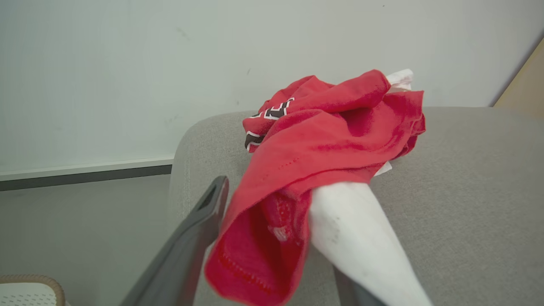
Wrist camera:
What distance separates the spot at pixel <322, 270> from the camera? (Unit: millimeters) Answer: 171
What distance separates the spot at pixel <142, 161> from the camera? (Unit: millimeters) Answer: 660
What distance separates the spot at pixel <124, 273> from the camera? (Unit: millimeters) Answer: 472
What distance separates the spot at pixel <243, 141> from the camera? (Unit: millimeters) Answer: 308
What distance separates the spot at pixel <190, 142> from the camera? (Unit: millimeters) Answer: 341
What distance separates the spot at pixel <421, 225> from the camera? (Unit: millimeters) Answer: 202
